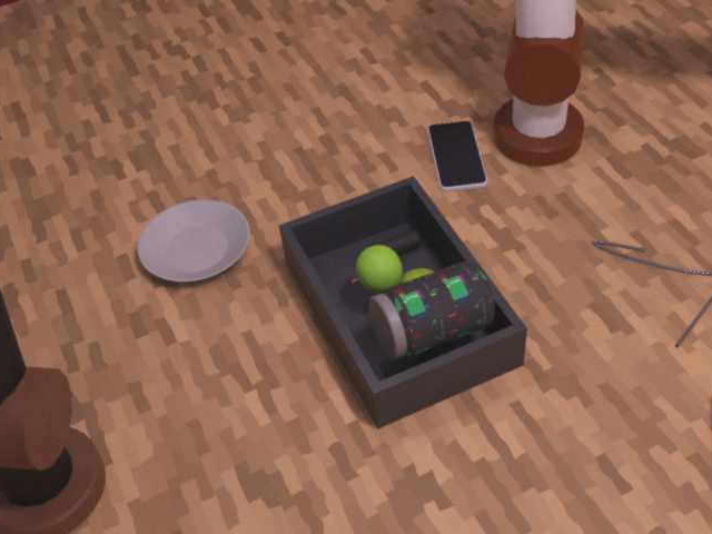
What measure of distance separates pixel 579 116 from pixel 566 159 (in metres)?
0.07

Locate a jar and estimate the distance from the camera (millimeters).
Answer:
(432, 309), 1056 millimeters

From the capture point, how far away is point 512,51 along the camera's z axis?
4.161ft

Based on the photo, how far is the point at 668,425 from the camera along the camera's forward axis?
1.07 m

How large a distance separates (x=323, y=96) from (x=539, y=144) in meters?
0.38

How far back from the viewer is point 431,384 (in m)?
1.08

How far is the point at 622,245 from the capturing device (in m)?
1.26

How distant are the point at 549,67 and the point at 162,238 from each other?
1.930ft

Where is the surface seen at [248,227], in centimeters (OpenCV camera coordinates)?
(-15.0, -5.5, 131.1)

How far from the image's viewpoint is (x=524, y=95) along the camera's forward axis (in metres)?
1.30

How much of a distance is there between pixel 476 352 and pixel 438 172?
0.38 metres

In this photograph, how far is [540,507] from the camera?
1.02 m

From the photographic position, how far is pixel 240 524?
1.04 meters

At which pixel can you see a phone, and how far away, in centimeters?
(456, 156), 140.0 centimeters

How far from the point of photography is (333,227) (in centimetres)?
126.5

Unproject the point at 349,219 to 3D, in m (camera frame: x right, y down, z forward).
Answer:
(-0.008, -0.064, 1.268)

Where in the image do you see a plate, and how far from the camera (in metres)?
(194,240), 1.328 metres
